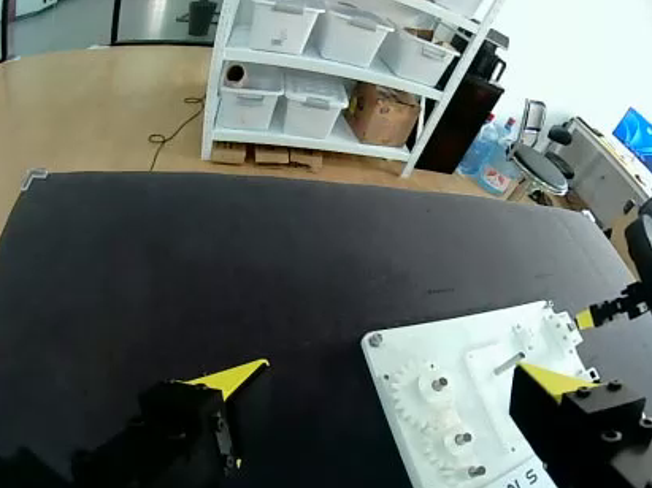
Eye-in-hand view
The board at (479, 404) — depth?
Close to 27 cm.

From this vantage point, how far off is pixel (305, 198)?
Roughly 41 cm.

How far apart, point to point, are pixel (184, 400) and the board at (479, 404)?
It's about 29 cm.

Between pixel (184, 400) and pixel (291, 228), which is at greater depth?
It's pixel (291, 228).

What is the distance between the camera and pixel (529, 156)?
Depth: 137 cm.

